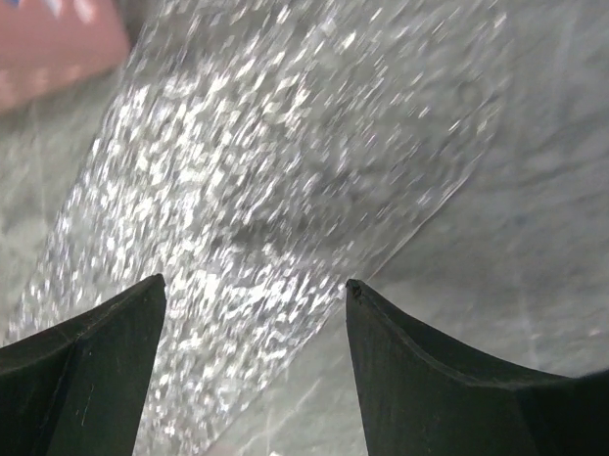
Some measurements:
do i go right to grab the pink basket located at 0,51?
no
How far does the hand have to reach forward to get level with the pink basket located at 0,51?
1.0 cm
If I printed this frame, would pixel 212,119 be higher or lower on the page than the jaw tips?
higher
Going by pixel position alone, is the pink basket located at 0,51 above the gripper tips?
yes
